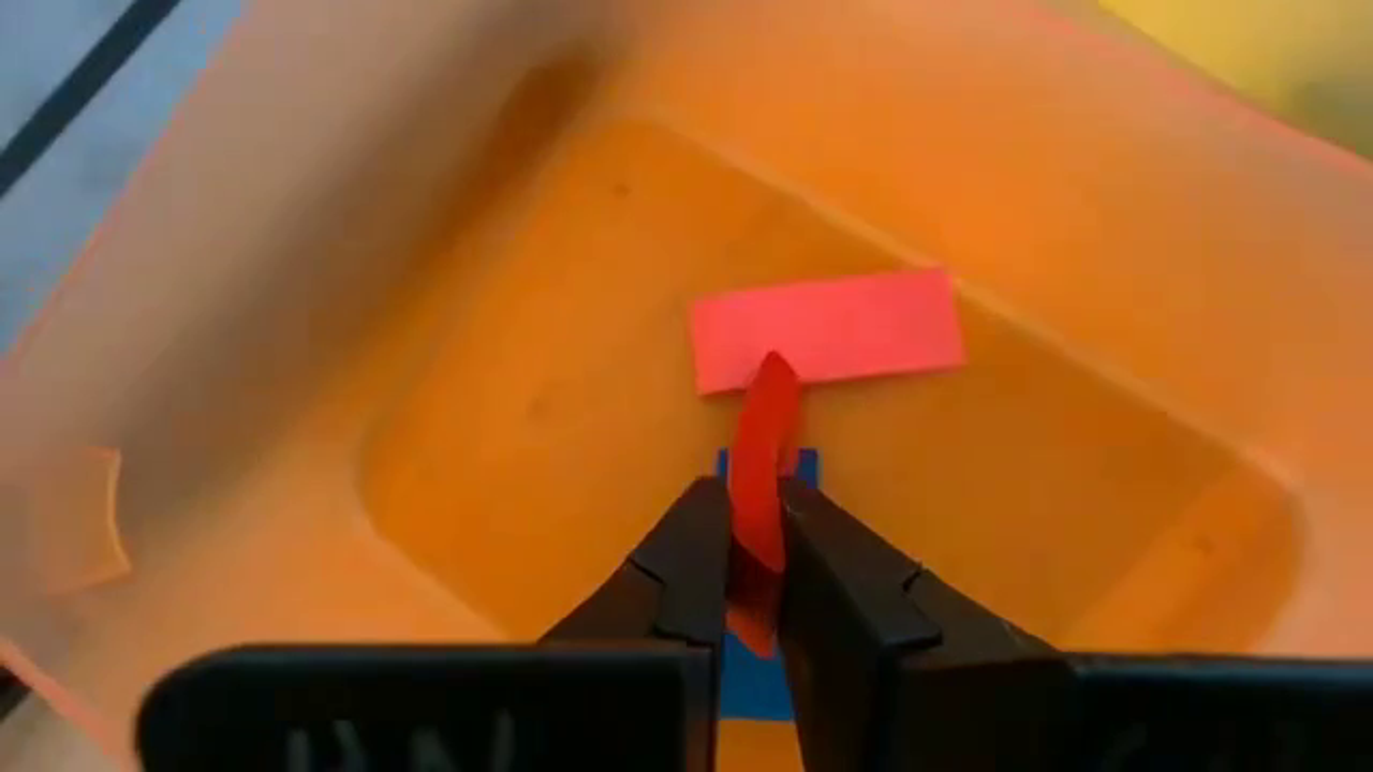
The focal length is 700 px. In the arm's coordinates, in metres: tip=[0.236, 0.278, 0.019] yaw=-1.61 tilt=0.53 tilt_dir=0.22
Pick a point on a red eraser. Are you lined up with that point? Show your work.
Red eraser: pixel (749, 498)
Where the gripper would land: (766, 513)
Gap right in the picture ~ 0.000 m
Gap up in the picture ~ 0.002 m
Picture right, in the arm's axes = (cos(yaw), sin(yaw)) = (cos(-1.61), sin(-1.61)) = (-0.039, -0.999)
Picture up, in the arm's axes = (-sin(yaw), cos(yaw)) = (0.999, -0.039)
Move = gap right * picture right + gap up * picture up = 0.000 * (-0.039, -0.999) + 0.002 * (0.999, -0.039) = (0.002, 0.000) m
Target = tip + move = (0.236, 0.278) + (0.002, 0.000) = (0.238, 0.278) m
Length of the move = sqrt(0.002**2 + 0.000**2) = 0.002 m
Lined up (within 0.02 m)? 0.002 < 0.02, so yes
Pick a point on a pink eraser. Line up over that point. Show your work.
Pink eraser: pixel (827, 333)
Where the gripper would land: (766, 513)
Gap right in the picture ~ 0.013 m
Gap up in the picture ~ 0.034 m
Picture right, in the arm's axes = (cos(yaw), sin(yaw)) = (cos(-1.61), sin(-1.61)) = (-0.039, -0.999)
Picture up, in the arm's axes = (-sin(yaw), cos(yaw)) = (0.999, -0.039)
Move = gap right * picture right + gap up * picture up = 0.013 * (-0.039, -0.999) + 0.034 * (0.999, -0.039) = (0.033, -0.014) m
Target = tip + move = (0.236, 0.278) + (0.033, -0.014) = (0.269, 0.264) m
Length of the move = sqrt(0.033**2 + (-0.014)**2) = 0.036 m
Lined up before the move (within 0.02 m)? 0.036 >= 0.02, so no
